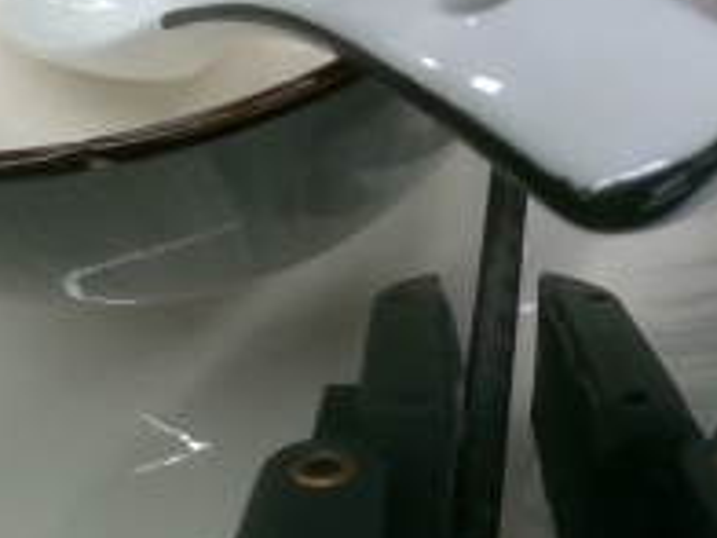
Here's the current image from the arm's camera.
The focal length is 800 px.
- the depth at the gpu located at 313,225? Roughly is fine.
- Not in the image
